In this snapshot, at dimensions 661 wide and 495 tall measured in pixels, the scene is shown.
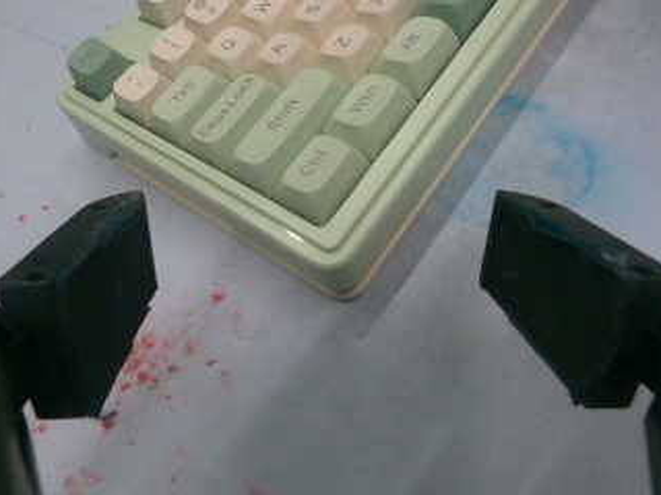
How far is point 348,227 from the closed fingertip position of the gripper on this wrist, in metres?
0.01

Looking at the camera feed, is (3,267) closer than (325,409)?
No

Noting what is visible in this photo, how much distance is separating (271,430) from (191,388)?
0.094 feet

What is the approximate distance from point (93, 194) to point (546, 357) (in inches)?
6.76

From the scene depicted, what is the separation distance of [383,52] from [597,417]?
0.11 m

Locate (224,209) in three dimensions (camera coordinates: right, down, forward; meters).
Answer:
(-0.032, -0.011, 0.131)

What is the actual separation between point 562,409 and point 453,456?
27 millimetres

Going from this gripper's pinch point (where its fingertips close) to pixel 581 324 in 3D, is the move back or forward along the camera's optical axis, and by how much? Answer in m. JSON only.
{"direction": "back", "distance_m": 0.028}

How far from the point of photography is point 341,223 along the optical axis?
117 millimetres

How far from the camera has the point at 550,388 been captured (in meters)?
0.11

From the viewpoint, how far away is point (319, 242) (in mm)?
116

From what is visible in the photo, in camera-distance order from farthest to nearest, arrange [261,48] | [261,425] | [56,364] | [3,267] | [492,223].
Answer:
[3,267] > [261,48] > [261,425] > [492,223] > [56,364]

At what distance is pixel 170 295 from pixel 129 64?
0.09 meters

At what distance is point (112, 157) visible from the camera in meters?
0.18

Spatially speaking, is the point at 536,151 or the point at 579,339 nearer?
the point at 579,339

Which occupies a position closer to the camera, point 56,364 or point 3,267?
point 56,364

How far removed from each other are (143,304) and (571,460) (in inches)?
3.90

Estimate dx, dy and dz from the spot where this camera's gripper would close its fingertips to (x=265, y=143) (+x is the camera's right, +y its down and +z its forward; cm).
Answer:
(-1.5, -2.5, 1.7)

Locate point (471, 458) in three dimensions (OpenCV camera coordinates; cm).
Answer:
(3.2, 4.9, 10.6)

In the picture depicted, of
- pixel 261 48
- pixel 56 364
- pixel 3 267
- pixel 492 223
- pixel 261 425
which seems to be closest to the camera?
pixel 56 364

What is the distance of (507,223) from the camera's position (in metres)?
0.10

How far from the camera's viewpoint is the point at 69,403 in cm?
7.1

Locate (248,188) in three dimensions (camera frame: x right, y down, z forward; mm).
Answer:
(-24, -17, 128)

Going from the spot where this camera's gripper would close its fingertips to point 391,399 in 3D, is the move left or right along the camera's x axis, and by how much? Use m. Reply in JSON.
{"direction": "right", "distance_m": 0.019}

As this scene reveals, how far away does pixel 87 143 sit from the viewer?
0.19m

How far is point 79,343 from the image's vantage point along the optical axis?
0.07m

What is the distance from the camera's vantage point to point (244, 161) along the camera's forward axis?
0.406 ft
